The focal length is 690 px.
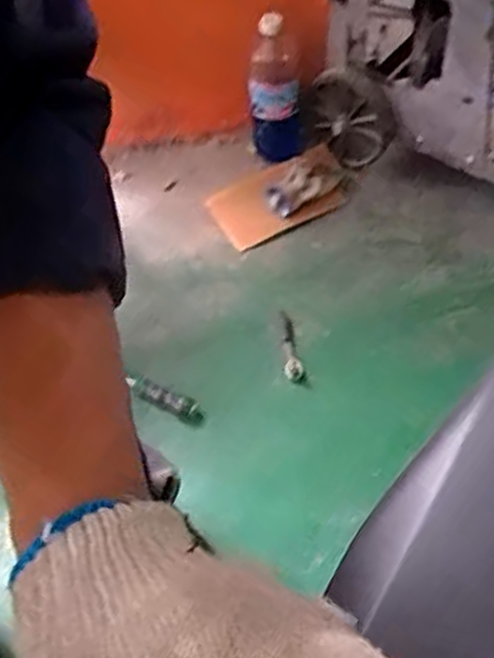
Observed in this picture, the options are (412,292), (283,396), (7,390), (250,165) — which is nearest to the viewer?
(7,390)

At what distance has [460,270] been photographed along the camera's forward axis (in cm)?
138.7

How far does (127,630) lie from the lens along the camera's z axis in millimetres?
164

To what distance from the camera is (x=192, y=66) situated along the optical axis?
144.9 cm

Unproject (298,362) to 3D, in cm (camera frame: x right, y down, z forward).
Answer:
(9.5, 6.7, 125.2)

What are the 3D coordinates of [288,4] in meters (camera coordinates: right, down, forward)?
(0.082, -0.562, 1.359)

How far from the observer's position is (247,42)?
1.41 meters

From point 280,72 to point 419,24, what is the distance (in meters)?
0.42

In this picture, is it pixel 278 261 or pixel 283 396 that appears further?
pixel 278 261

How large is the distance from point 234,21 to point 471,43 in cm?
42.9

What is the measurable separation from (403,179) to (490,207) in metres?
0.19

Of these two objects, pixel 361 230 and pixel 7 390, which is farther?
pixel 361 230

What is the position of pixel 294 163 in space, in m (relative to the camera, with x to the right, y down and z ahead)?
(0.106, -0.331, 1.531)

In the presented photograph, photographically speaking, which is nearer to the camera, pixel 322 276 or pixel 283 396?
pixel 283 396

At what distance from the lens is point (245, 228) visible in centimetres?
143.2

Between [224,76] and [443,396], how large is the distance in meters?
0.76

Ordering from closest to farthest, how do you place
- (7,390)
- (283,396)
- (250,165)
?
(7,390)
(283,396)
(250,165)

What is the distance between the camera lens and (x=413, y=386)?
48.44 inches

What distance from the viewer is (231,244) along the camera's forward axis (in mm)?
1419

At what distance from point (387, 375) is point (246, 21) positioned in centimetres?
69.1

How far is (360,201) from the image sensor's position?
148.5cm

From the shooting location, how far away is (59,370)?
24.6 centimetres

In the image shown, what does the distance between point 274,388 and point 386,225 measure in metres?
0.46
